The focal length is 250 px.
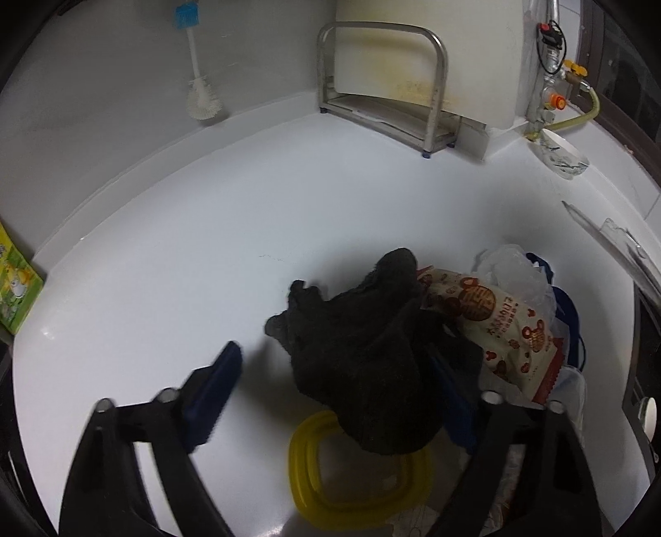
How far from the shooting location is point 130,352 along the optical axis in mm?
146

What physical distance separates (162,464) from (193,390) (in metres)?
0.04

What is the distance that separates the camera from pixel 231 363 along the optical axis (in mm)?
97

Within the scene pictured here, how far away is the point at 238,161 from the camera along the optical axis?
0.929 feet

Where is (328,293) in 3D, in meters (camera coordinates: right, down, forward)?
(-0.002, 0.011, 0.174)

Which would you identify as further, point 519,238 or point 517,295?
point 519,238

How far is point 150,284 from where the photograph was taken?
0.593 feet

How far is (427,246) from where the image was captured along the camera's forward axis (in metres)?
0.20

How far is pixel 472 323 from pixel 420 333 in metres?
0.03

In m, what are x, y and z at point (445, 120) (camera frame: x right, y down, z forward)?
(0.164, -0.224, 0.283)

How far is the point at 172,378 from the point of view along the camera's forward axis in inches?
5.42

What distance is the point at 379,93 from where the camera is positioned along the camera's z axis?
27.2 centimetres

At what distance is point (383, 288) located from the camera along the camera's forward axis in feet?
0.45

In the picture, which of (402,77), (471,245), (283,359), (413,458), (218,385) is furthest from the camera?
(402,77)

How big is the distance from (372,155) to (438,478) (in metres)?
0.32

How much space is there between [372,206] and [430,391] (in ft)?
0.56

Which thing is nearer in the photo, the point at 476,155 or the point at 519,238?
the point at 519,238

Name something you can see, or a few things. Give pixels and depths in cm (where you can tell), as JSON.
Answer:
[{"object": "yellow-rimmed lid", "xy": [355, 483], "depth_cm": 10.5}, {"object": "white counter", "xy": [207, 248], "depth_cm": 20.1}, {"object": "clear plastic bag", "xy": [512, 273]}, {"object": "black cloth", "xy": [364, 355], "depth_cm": 10.8}, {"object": "bottle brush", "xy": [198, 83], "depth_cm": 21.8}, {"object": "steel rack", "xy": [384, 83], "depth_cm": 25.6}]
